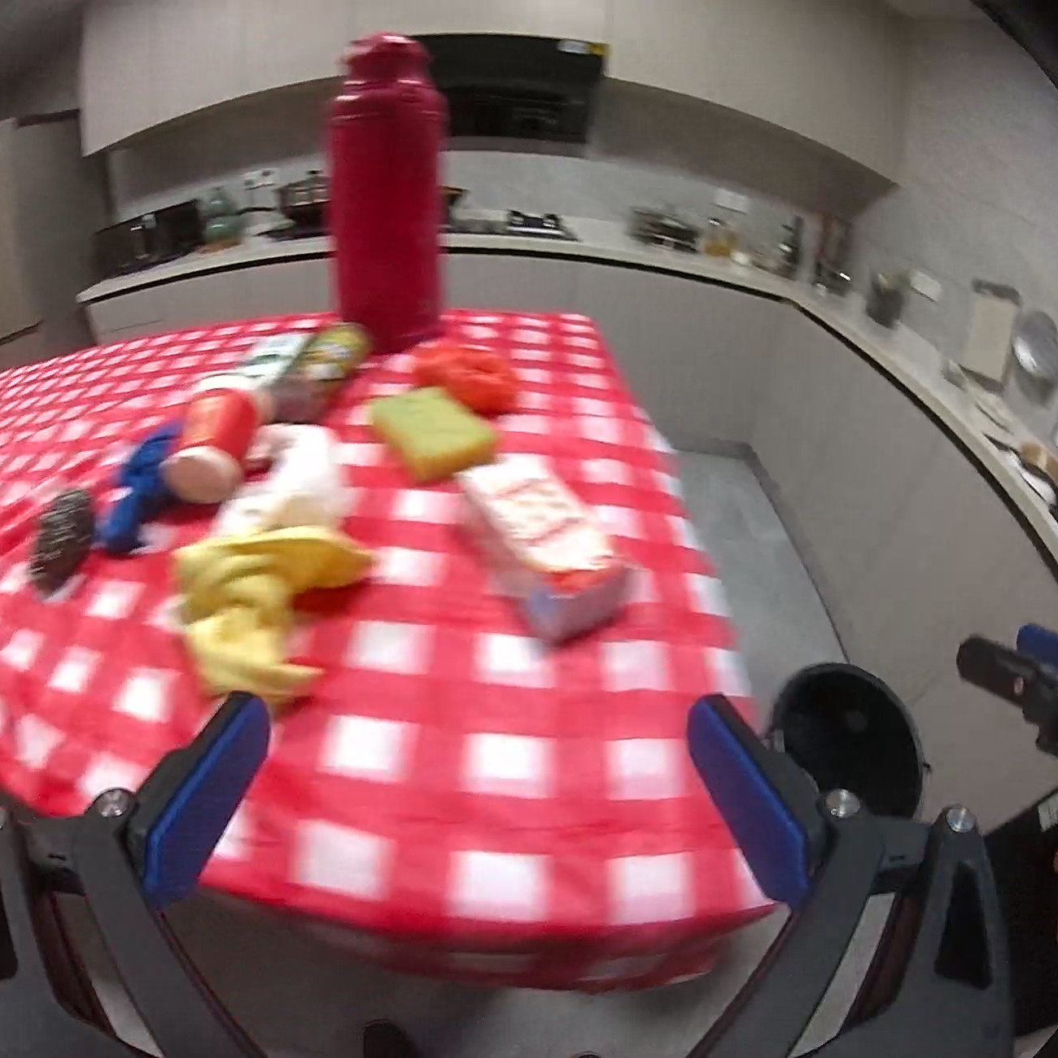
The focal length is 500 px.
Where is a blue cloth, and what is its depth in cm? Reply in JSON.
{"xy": [138, 489], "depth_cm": 28.9}
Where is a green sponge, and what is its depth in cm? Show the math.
Pixel: (431, 432)
Endpoints: (388, 447), (475, 415)
Apparent span = sqrt((475 - 388)^2 + (447 - 415)^2) = 93 px
True span: about 6.9 cm
Depth = focal length * true span / apparent span = 500 * 6.9 / 93 = 37.1 cm
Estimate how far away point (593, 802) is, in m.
0.19
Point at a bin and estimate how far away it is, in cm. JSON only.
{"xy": [846, 749], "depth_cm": 48.2}
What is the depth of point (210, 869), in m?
0.16
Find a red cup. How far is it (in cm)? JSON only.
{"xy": [216, 440], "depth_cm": 29.8}
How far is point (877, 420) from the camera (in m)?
1.05
